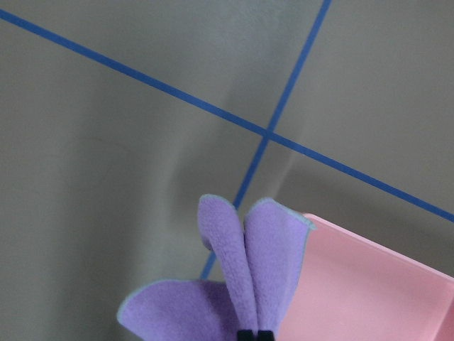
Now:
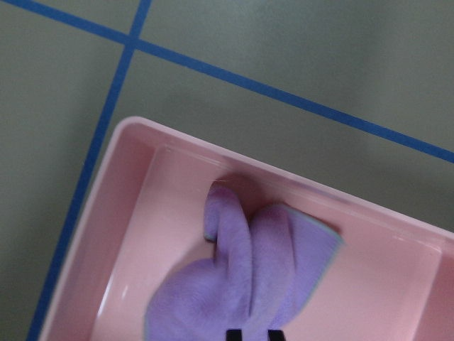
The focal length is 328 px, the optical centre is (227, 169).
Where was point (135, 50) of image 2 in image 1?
[270, 141]
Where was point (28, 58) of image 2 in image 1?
[193, 140]
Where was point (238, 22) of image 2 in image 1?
[343, 125]
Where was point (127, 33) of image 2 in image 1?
[265, 128]
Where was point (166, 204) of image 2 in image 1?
hidden
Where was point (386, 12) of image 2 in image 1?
[441, 125]
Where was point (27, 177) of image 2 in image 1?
[186, 226]
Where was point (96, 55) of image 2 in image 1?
[242, 142]
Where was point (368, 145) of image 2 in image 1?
[420, 216]
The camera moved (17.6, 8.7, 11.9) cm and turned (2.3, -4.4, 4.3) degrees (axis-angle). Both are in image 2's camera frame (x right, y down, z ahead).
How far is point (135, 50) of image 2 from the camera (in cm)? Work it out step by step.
Same point in image 1: (270, 141)
Lens distortion: small
Corrected for the turn = (270, 141) rotated by (-2.3, 4.4, -4.3) degrees = (294, 150)
Parallax in x = 294 − 135 = 159 px
Pixels from centre = 294 − 227 = 67 px
Depth = (focal length × move right − pixels from centre × move ahead) / parallax = (328 × 17.6 − 67 × 11.9) / 159 = (5772.8 − 797.3) / 159 = 4975.5 / 159 = 31.3 cm
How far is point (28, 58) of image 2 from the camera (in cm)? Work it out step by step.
Same point in image 1: (193, 140)
Lens distortion: small
Corrected for the turn = (193, 140) rotated by (-2.3, 4.4, -4.3) degrees = (217, 155)
Parallax in x = 217 − 28 = 189 px
Pixels from centre = 217 − 227 = -10 px
Depth = (focal length × move right − pixels from centre × move ahead) / parallax = (328 × 17.6 − (-10) × 11.9) / 189 = (5772.8 − (-119)) / 189 = 5891.8 / 189 = 31.2 cm
